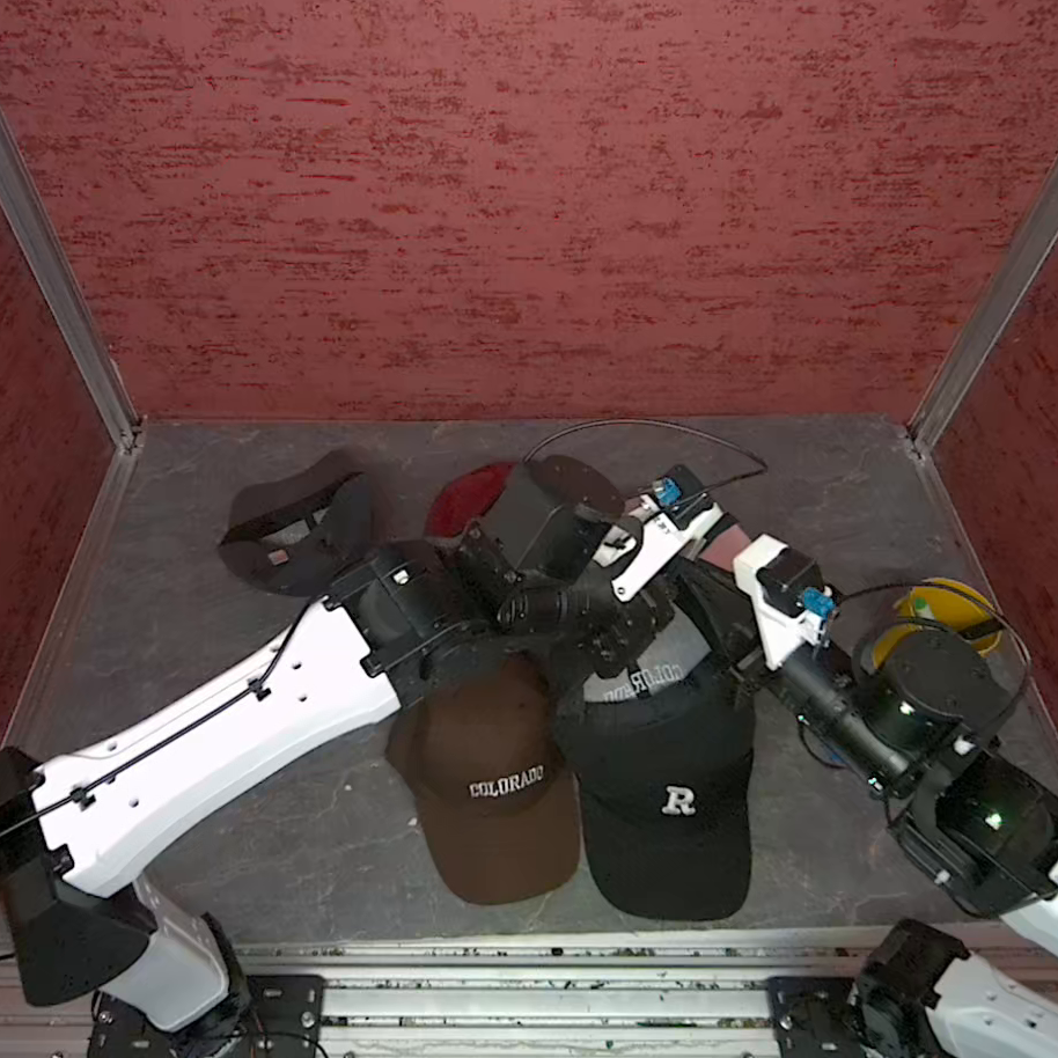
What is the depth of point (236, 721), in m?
0.429
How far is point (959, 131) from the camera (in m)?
0.924
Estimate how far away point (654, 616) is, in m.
0.559
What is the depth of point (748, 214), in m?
0.997
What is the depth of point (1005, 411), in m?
1.095
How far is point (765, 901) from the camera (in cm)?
82.8
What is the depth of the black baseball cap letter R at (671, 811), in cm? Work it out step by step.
Endpoints: (586, 811), (756, 811)
Physical size ~ 18.0 cm
Size in the image = 756 - 586 = 170 px
Focal length ~ 840 px
Distance from the camera = focal length * physical size / size in the image = 840 * 18.0 / 170 = 88.9 cm
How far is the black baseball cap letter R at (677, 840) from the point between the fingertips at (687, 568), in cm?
34.9
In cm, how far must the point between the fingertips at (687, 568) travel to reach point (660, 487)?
14.9
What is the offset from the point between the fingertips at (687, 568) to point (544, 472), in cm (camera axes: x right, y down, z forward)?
-12.3, -6.9, -17.4
